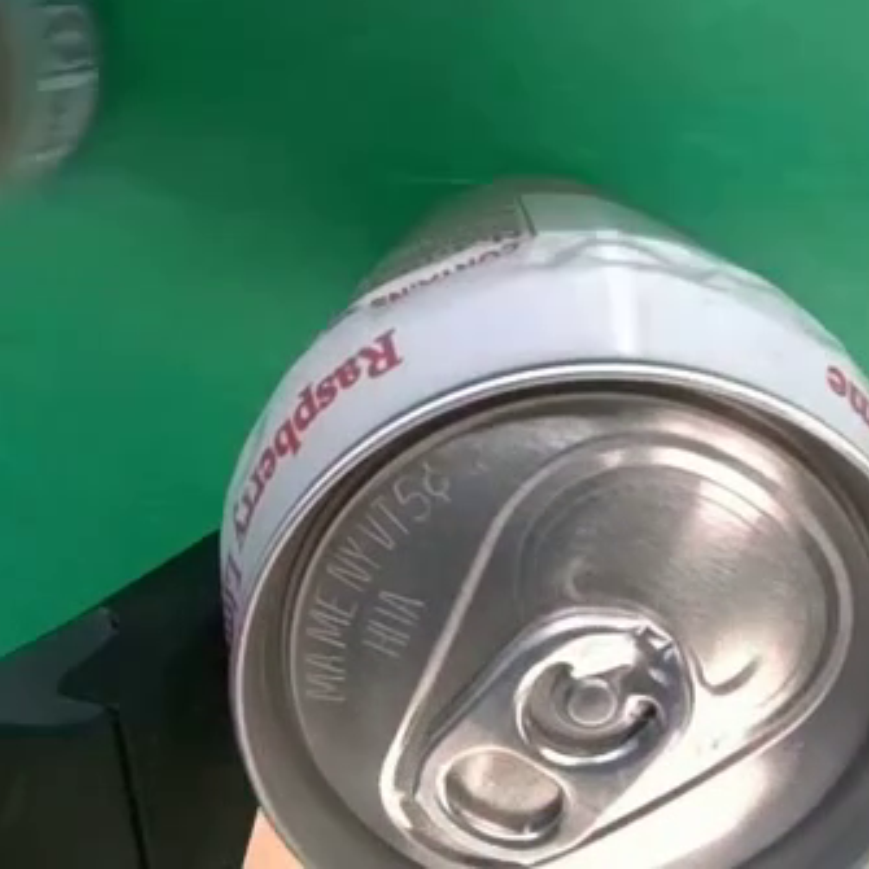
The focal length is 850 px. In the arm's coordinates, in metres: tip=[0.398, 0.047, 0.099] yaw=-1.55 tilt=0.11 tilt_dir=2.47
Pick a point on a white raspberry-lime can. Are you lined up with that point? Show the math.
White raspberry-lime can: pixel (595, 608)
Where the gripper would land: (574, 548)
Gap right in the picture ≈ 0.001 m
Gap up in the picture ≈ 0.018 m (measured parallel to the ground, though from here the point appears below the landing spot)
Picture right, in the arm's axes = (cos(yaw), sin(yaw)) = (cos(-1.55), sin(-1.55)) = (0.021, -1.000)
Picture up, in the arm's axes = (-sin(yaw), cos(yaw)) = (1.000, 0.021)
Move = gap right × picture right + gap up × picture up = 0.001 × (0.021, -1.000) + 0.018 × (1.000, 0.021) = (0.018, -0.001) m
Goal = tip + move = (0.398, 0.047) + (0.018, -0.001) = (0.416, 0.046) m
Length of the move = √(0.018² + (-0.001)²) = 0.018 m
Lined up (within 0.02 m)? 0.018 < 0.02, so yes
